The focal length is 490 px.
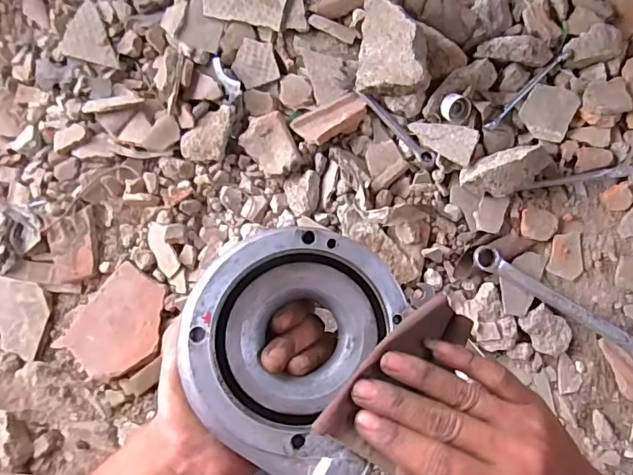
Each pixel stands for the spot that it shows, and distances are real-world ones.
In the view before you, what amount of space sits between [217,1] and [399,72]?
224mm

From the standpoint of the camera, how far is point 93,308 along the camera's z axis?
0.554 meters

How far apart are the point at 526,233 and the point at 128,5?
497 millimetres

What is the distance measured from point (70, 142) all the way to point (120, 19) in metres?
0.147

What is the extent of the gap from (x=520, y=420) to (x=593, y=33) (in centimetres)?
42.5

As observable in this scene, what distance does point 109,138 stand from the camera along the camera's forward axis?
1.844ft

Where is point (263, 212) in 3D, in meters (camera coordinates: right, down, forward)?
(-0.053, -0.026, 0.541)

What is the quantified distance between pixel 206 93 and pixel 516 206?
349 millimetres

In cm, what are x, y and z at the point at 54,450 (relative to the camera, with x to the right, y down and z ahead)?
(-25.6, 21.3, 53.1)

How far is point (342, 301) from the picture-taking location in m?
0.291

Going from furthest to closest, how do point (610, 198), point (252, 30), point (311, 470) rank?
point (252, 30) > point (610, 198) > point (311, 470)

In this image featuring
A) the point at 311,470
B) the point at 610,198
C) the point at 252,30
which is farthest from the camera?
the point at 252,30

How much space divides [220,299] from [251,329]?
0.085 ft

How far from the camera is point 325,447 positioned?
26.6cm

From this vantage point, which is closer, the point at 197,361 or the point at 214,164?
the point at 197,361

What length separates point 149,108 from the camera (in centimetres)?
56.5

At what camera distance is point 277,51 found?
1.783 feet

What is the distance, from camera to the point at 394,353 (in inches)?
10.41

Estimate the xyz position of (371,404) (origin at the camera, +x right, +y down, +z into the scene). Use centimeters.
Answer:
(3.0, 8.8, 25.7)

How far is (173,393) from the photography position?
0.285 meters

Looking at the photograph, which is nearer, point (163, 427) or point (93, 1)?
point (163, 427)

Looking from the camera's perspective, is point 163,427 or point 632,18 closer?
point 163,427

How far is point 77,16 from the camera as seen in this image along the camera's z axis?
1.928ft
